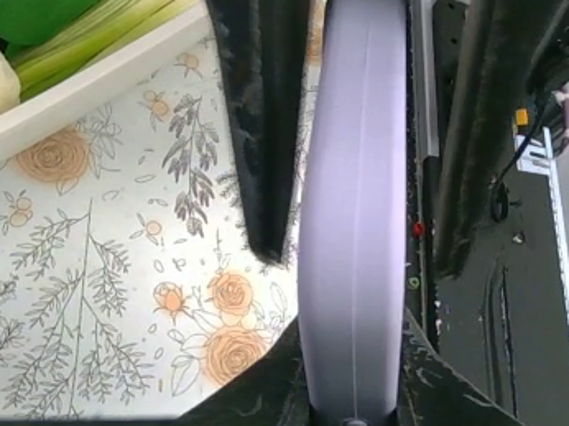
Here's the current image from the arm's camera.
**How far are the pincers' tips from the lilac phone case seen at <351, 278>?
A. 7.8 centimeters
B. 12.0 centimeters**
A

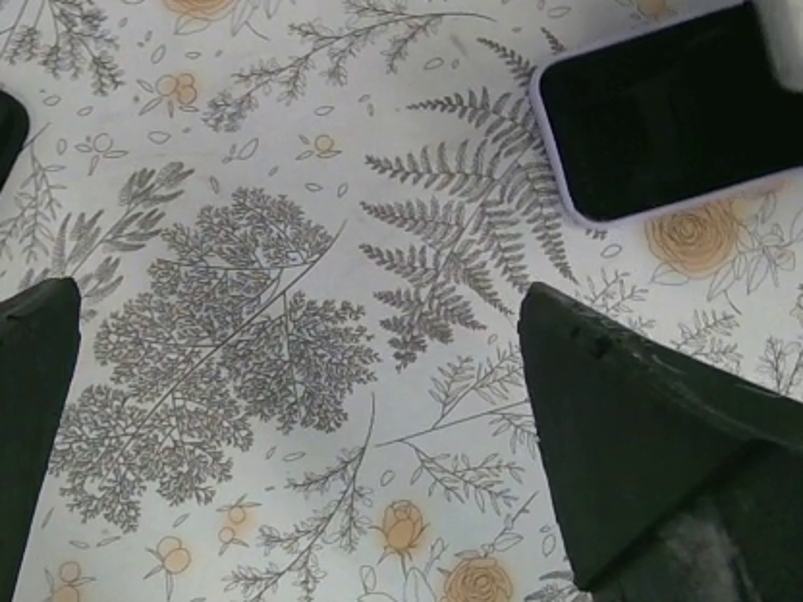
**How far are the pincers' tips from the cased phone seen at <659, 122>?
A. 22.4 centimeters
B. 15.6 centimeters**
A

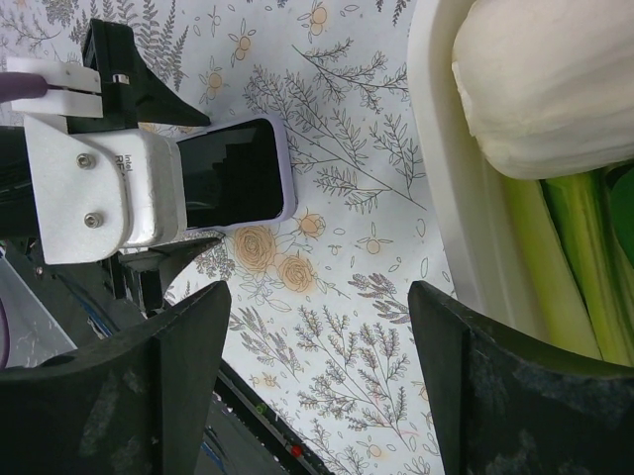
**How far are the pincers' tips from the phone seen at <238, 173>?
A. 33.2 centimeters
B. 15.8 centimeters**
B

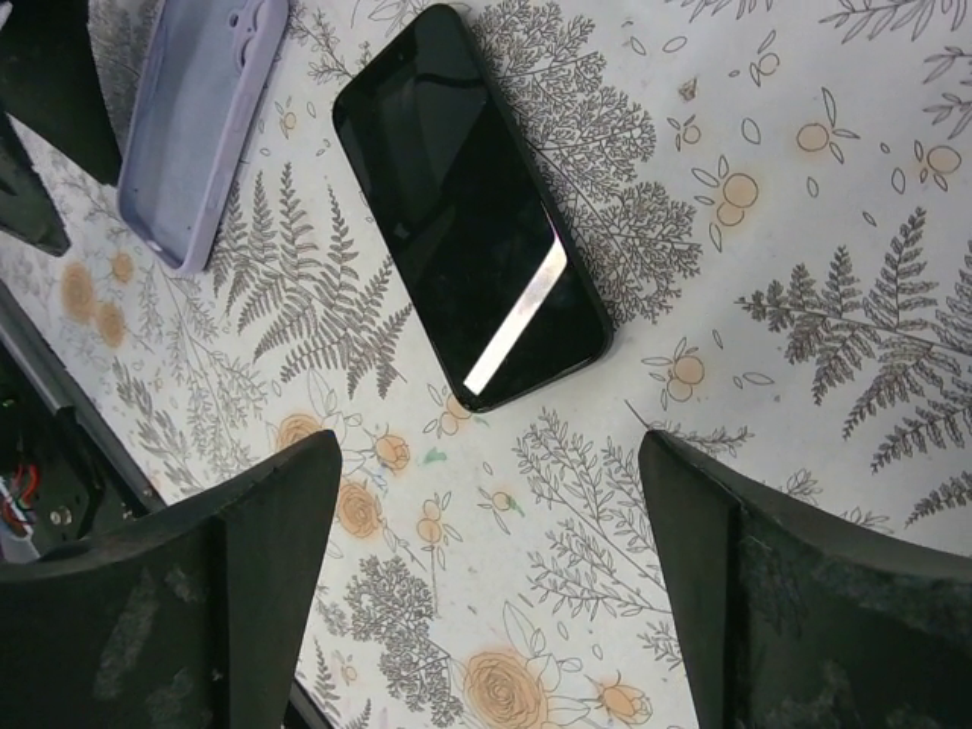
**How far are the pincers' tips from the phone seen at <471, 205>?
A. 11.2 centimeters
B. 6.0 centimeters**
A

